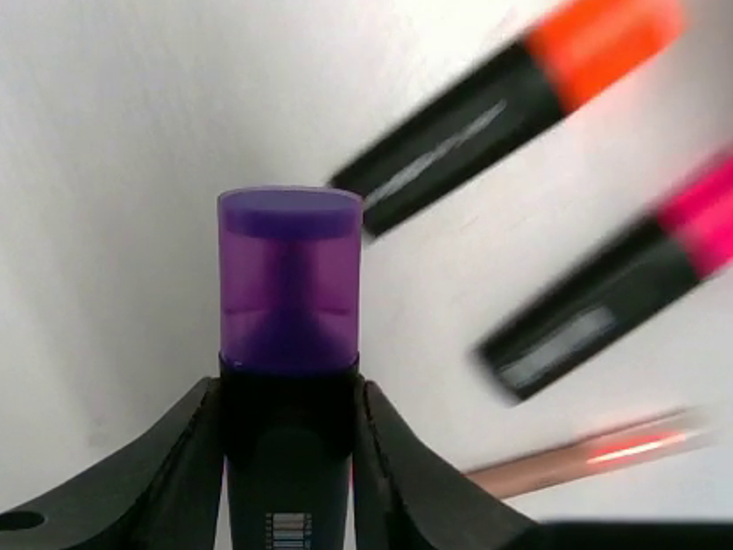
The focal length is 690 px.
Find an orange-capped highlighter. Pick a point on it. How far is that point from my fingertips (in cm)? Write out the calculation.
Where the fingertips would meet: pixel (290, 395), depth ≈ 14.9 cm
Orange-capped highlighter: pixel (626, 16), depth ≈ 18.8 cm
Forward = object depth − fingertip depth = 18.8 − 14.9 = 3.9 cm
Right of the fingertips ≈ 9.1 cm
Down from the fingertips ≈ -10.0 cm
Distance = √(forward² + right² + down²) = √(3.9² + 9.1² + (-10.0)²) = 14.1 cm
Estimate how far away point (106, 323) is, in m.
0.235
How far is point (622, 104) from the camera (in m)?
0.207
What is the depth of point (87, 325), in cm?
23.6
